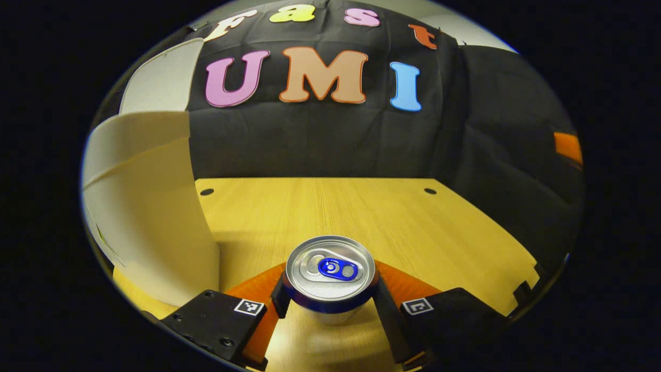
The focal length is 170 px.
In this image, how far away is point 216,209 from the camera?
396 millimetres

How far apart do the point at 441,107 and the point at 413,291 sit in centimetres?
80.9

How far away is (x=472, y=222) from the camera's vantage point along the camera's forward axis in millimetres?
383

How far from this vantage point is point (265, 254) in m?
0.27

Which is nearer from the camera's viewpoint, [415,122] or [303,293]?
[303,293]

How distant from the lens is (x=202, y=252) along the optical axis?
0.17 meters

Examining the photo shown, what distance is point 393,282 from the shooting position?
0.10m

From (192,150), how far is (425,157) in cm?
109.0

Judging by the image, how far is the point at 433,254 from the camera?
28.2 cm

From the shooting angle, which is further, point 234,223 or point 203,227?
point 234,223

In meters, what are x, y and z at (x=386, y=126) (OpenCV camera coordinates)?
(0.235, -0.285, 0.640)

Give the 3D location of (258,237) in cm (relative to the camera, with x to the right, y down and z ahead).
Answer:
(-15.1, 12.2, 31.5)

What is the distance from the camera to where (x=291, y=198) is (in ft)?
1.62

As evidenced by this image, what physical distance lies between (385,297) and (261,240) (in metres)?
0.29

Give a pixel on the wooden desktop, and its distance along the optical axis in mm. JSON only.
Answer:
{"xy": [364, 213], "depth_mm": 440}

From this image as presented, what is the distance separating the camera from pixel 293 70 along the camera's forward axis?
507 millimetres

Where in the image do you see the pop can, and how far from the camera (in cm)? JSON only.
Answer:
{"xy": [330, 274], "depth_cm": 10.3}

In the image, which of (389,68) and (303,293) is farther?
(389,68)

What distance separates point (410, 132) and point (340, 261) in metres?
0.71
